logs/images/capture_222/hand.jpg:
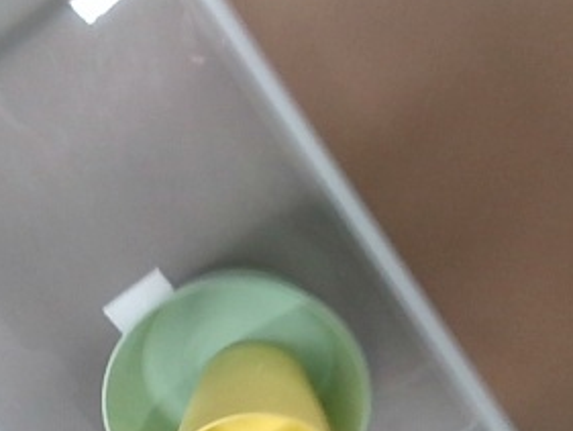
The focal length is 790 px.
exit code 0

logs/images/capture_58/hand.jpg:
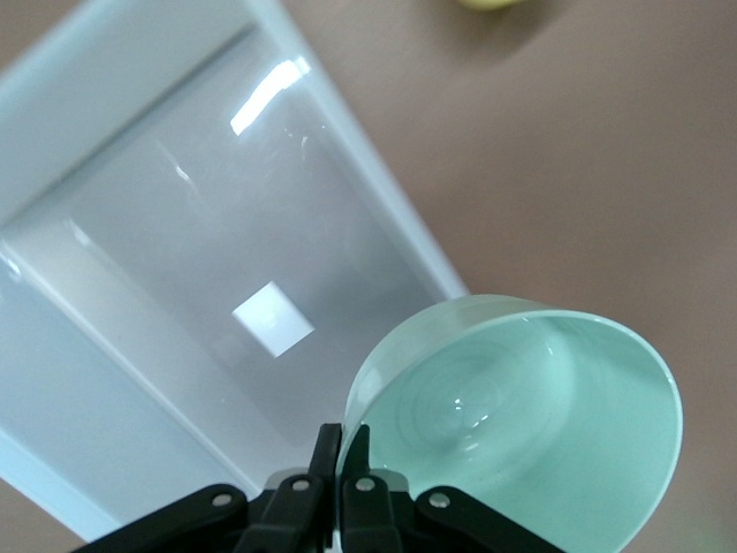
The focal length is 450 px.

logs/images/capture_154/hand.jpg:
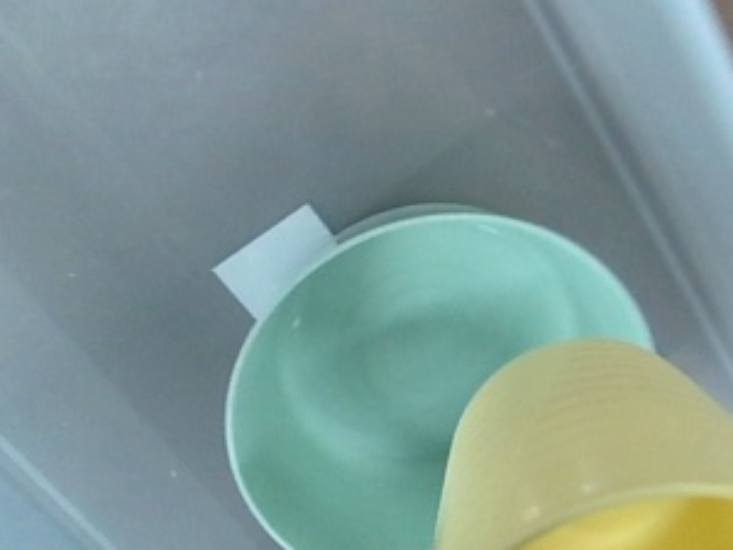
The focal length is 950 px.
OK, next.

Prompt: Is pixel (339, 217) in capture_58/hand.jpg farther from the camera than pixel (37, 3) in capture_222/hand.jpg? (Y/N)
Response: N

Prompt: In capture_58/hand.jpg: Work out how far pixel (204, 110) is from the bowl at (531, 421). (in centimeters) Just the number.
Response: 24.9

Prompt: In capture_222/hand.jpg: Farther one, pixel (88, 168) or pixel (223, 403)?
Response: pixel (88, 168)

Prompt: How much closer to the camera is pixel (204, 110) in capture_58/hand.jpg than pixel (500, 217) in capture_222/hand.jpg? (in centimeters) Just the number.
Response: 12.1

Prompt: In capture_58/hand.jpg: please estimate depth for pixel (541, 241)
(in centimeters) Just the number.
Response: 30.9

